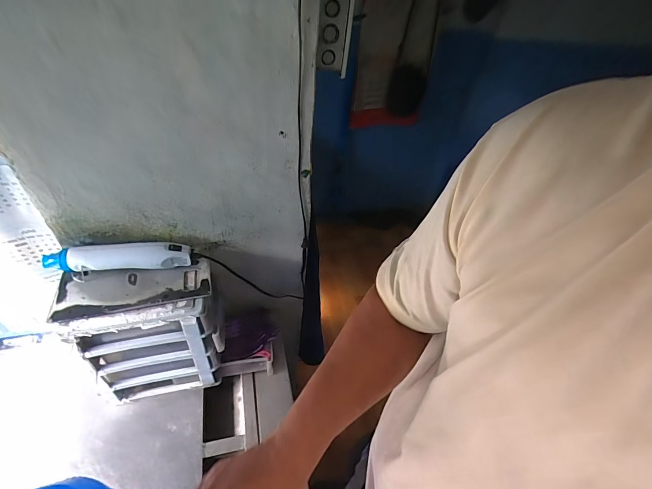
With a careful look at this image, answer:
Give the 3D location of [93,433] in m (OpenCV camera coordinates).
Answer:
(-0.447, 0.364, 0.645)

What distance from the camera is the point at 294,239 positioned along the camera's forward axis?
28.40 inches

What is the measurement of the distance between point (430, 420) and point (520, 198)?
19.5 cm

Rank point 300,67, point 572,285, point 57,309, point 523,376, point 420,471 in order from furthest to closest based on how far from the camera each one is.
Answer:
point 57,309 → point 300,67 → point 420,471 → point 523,376 → point 572,285

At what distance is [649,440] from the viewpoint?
16.1 cm

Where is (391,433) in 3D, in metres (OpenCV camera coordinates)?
(0.074, 0.215, 0.382)

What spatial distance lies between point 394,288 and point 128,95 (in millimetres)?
431

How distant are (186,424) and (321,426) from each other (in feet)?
1.534

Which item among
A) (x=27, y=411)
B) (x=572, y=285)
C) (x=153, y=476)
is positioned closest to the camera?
(x=572, y=285)

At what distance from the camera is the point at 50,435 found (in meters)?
0.653

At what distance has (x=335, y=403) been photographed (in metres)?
0.347

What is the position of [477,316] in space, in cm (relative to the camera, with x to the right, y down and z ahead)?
(10.6, 5.0, 23.4)

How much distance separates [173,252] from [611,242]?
1.955 ft

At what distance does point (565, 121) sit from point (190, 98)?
45.0 cm

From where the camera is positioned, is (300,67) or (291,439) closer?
(291,439)

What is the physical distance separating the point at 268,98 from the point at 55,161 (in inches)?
12.75

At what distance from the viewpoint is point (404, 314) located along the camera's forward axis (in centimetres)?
36.2

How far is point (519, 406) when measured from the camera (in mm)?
215

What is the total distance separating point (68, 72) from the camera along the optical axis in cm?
42.1

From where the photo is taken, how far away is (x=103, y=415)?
2.181 feet

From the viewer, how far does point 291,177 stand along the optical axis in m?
0.607

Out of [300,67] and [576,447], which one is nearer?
[576,447]

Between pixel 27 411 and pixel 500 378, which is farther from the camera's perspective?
pixel 27 411
